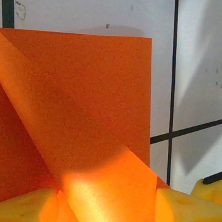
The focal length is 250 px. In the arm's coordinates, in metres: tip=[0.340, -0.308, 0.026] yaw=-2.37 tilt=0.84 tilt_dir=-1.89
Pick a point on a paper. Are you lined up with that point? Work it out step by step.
Paper: at (90, 83)
Where the gripper would land if lowered straight down: (104, 200)
Error right in the picture: about 0.006 m, ignoring height (the point only appears left of the landing spot because of the viewpoint)
Error up in the picture: about 0.043 m
Picture right, in the arm's axes = (cos(yaw), sin(yaw)) = (cos(-2.37), sin(-2.37)) = (-0.717, -0.697)
Picture up, in the arm's axes = (-sin(yaw), cos(yaw)) = (0.697, -0.717)
Move = error right * picture right + error up * picture up = 0.006 * (-0.717, -0.697) + 0.043 * (0.697, -0.717) = (0.026, -0.035) m
Goal = tip + move = (0.340, -0.308) + (0.026, -0.035) = (0.366, -0.343) m
Length of the move = sqrt(0.026^2 + (-0.035)^2) = 0.044 m
Lined up (within 0.02 m)? 0.044 >= 0.02, so no
